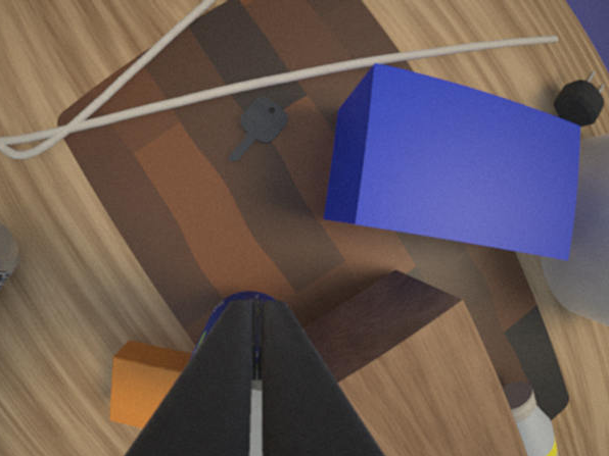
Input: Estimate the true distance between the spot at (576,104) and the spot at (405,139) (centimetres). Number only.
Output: 17.5
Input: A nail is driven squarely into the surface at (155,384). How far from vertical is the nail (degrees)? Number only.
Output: 0
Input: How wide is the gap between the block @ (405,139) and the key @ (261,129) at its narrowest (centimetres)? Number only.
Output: 3.0
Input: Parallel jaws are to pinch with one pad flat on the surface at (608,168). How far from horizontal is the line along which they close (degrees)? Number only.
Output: 1
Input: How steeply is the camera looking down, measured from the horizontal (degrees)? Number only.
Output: 83
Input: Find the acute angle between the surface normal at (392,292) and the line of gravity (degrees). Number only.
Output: 90
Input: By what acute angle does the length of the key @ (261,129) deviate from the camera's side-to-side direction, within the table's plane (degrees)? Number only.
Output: 51
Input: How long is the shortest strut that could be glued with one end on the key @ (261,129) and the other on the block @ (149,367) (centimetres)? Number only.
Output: 12.3
